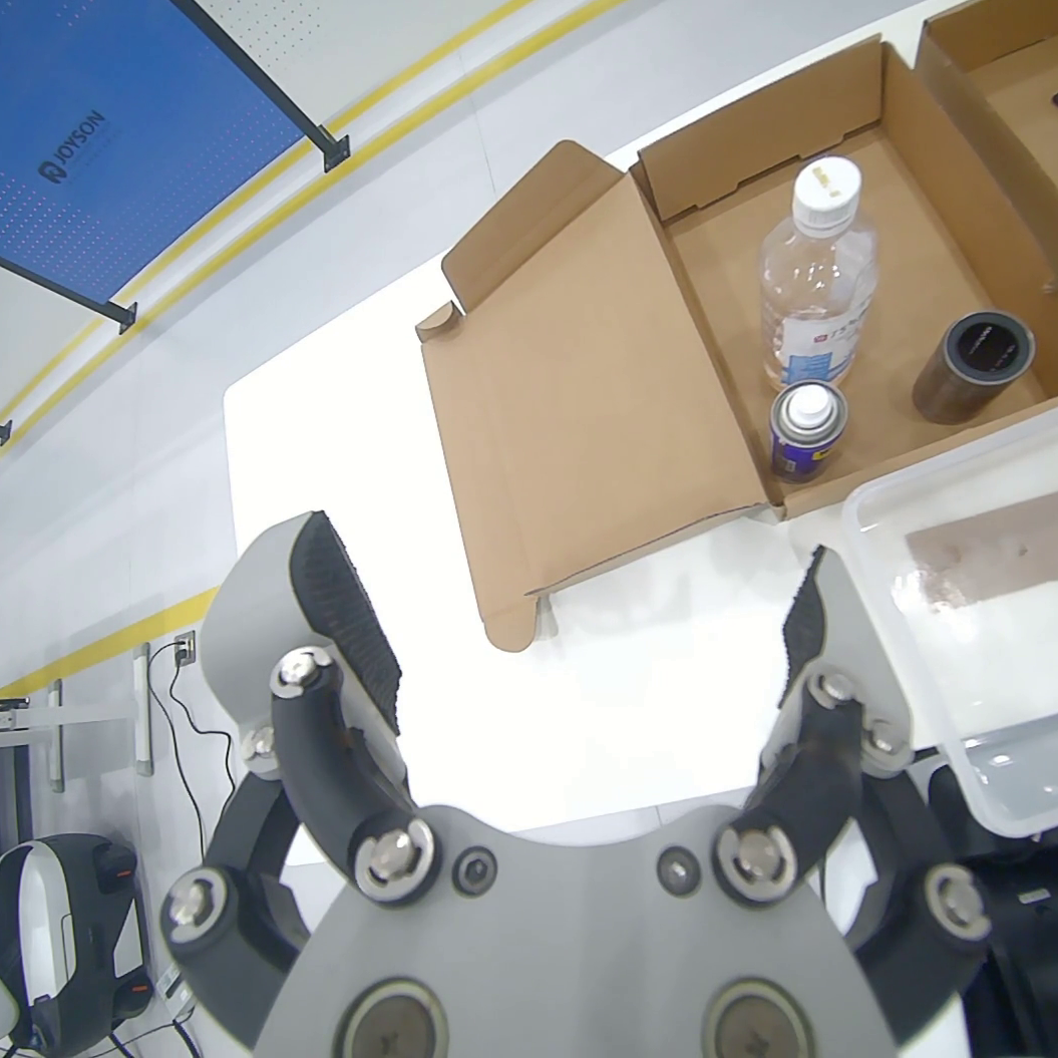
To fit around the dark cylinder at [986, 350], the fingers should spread 4.9 cm.
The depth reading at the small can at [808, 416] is 28.0 cm.
